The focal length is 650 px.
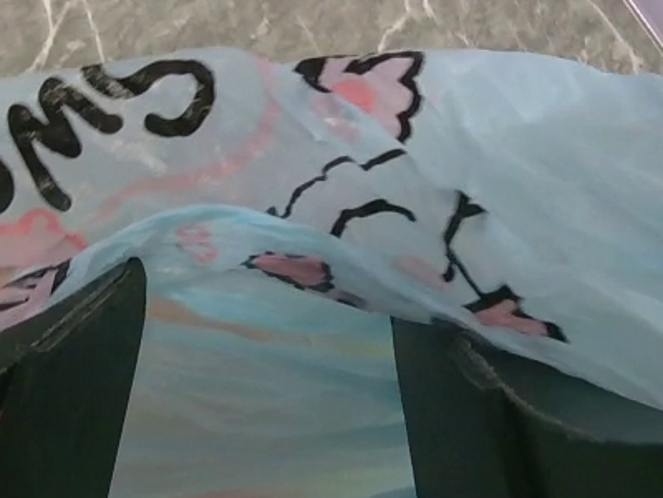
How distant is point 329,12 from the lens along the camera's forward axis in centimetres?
38.8

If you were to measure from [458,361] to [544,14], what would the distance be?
1.436 feet

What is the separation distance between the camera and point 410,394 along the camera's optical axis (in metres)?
0.130

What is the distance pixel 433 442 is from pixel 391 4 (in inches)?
13.99

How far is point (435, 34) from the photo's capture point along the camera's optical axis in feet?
1.374

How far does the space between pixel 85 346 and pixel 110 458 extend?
0.030m

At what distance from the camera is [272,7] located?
372mm

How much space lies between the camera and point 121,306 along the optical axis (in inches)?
5.14

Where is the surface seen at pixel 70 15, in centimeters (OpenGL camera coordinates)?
(-13.5, 12.0, -32.0)

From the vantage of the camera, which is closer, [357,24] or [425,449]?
[425,449]

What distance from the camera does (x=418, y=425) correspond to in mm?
123

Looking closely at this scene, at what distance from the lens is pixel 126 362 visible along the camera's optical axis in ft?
0.444

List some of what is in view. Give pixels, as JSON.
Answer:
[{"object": "bag", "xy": [561, 185]}]

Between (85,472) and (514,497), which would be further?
(85,472)

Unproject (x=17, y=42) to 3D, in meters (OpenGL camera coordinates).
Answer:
(-0.156, 0.102, -0.306)

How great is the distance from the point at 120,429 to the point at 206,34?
10.62 inches

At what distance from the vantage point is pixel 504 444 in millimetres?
75

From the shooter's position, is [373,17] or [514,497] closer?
[514,497]
